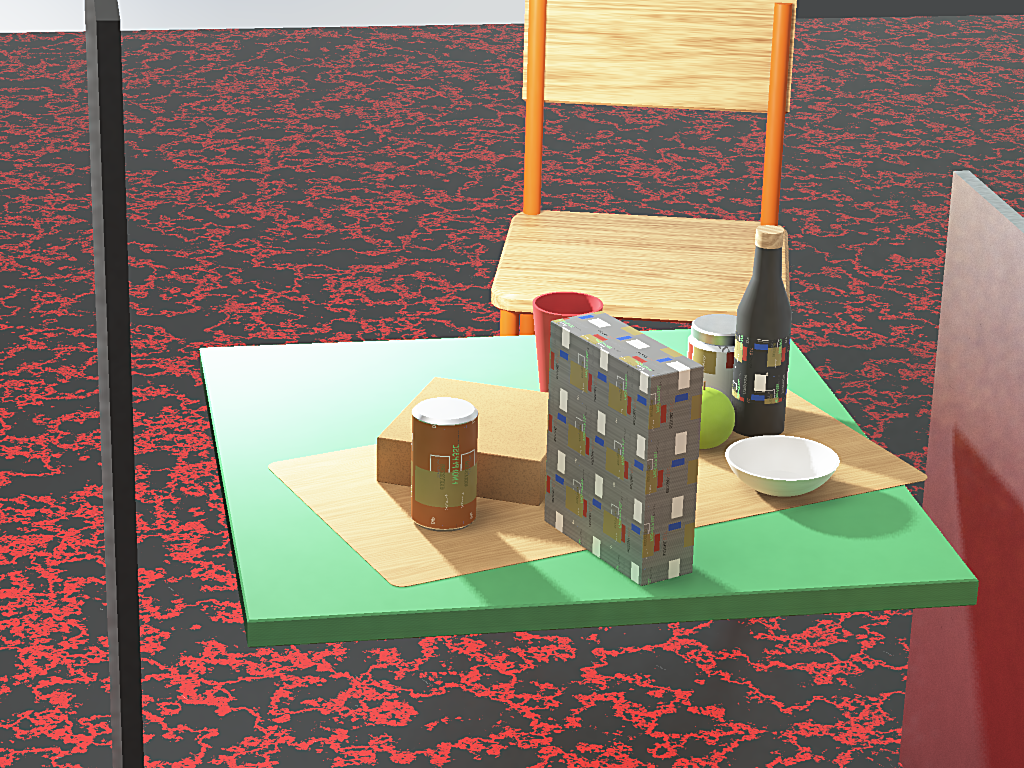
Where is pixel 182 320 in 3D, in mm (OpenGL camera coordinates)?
(-634, 122, -4942)

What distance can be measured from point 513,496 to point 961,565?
460 millimetres

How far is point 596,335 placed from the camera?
249.2cm

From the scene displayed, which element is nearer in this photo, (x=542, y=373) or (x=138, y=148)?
(x=542, y=373)

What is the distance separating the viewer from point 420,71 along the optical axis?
671.7 centimetres

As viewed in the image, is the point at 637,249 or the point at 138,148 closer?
the point at 637,249

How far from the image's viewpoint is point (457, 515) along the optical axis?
8.436 ft

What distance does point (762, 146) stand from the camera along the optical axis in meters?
6.148

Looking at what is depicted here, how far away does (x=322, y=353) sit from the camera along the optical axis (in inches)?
119.47

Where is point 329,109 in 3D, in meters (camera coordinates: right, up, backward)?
(-0.451, 0.679, -6.355)

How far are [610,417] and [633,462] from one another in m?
0.052

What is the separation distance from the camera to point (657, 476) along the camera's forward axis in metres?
2.438

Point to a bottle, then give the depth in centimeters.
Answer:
(762, 342), 278.5 centimeters

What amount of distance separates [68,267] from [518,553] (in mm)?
2853

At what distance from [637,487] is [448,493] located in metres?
0.214

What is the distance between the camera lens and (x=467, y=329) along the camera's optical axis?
4.935 meters

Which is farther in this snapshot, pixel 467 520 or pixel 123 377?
pixel 467 520

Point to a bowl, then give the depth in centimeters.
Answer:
(781, 464), 273.8 centimeters

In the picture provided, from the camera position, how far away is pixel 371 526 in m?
2.586
